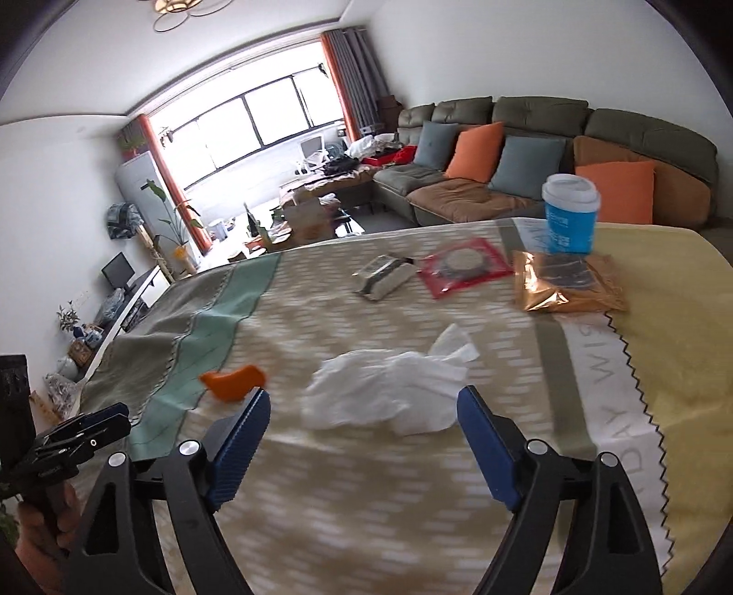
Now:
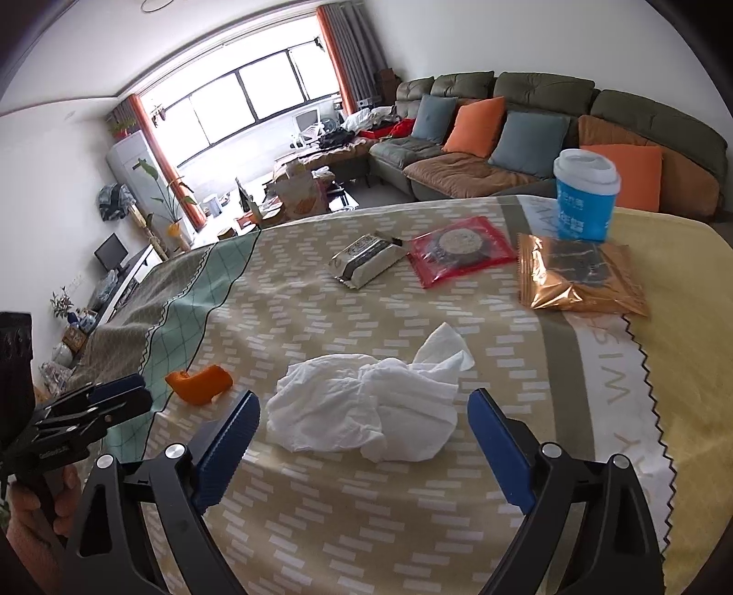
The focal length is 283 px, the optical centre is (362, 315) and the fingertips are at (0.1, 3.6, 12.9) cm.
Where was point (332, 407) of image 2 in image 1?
[365, 388]
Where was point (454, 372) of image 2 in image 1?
[463, 361]
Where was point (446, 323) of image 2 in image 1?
[455, 324]
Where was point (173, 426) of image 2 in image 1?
[206, 420]
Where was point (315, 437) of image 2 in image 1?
[352, 413]
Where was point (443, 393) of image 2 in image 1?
[456, 376]
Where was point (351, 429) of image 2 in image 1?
[383, 404]
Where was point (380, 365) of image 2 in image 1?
[403, 355]
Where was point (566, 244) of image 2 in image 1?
[555, 257]
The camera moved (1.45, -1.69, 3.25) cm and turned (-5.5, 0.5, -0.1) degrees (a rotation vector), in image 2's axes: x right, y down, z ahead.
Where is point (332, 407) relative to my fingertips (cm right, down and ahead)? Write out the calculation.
In image 1: (365, 388)
Lens distortion: small
Without the rotation = (365, 388) rotated by (5.5, -0.5, 0.1) degrees = (362, 360)
Parallax in y = 360 - 407 = -47 px
Pixels from centre = 360 - 315 = 45 px
Depth = (focal length * move down - pixels from centre * move ahead) / parallax = (283 * (-1.69) - 45 * 3.25) / (-47) = (-478.27 - 146.25) / (-47) = -624.52 / (-47) = 13.3 cm
Right of the camera ≈ -1.5 cm
Down from the camera ≈ 4.5 cm
Offset = (right, down, depth) - fingertips = (-1.5, 4.5, 13.3) - (0.1, 3.6, 12.9) = (-1.6, 0.9, 0.4) cm
If I closed now, would that point be between the fingertips? yes
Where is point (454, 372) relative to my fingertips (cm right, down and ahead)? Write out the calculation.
In image 1: (463, 361)
Lens distortion: small
Without the rotation = (463, 361) rotated by (5.5, -0.5, 0.1) degrees = (459, 334)
Parallax in y = 334 - 372 = -38 px
Pixels from centre = 334 - 315 = 19 px
Depth = (focal length * move down - pixels from centre * move ahead) / parallax = (283 * (-1.69) - 19 * 3.25) / (-38) = (-478.27 - 61.75) / (-38) = -540.02 / (-38) = 14.2 cm
Right of the camera ≈ 4.9 cm
Down from the camera ≈ 3.0 cm
Offset = (right, down, depth) - fingertips = (4.9, 3.0, 14.2) - (0.1, 3.6, 12.9) = (4.8, -0.6, 1.3) cm
If I closed now, would that point be between the fingertips? maybe
